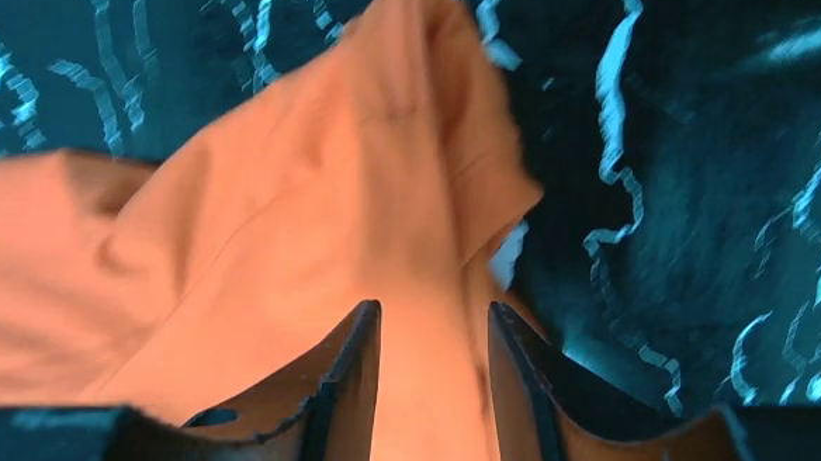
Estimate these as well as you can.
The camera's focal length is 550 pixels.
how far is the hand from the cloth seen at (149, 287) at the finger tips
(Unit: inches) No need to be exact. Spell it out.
Five inches
